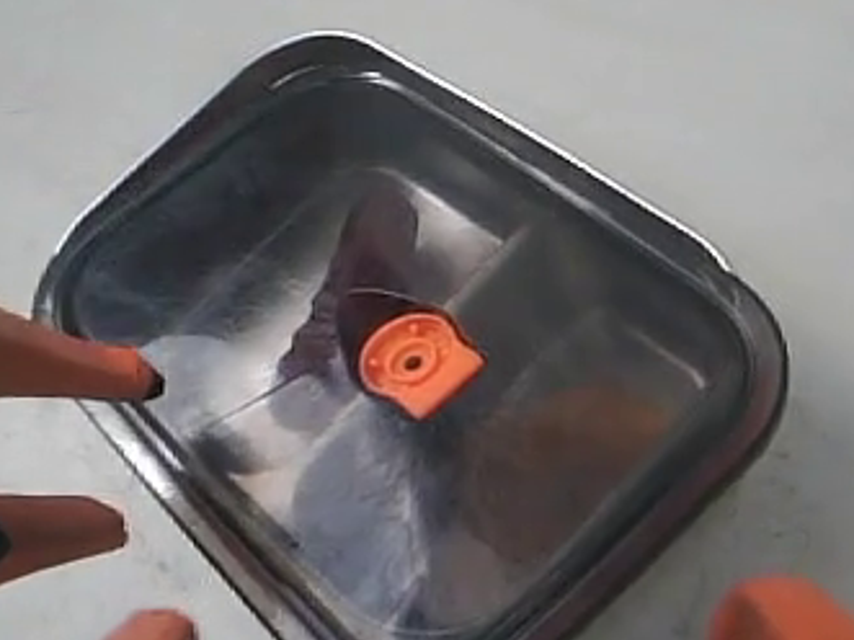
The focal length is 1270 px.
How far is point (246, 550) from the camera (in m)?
0.363
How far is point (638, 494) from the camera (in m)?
0.339
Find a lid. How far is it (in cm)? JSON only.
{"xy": [303, 233], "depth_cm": 50.0}
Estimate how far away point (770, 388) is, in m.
0.341
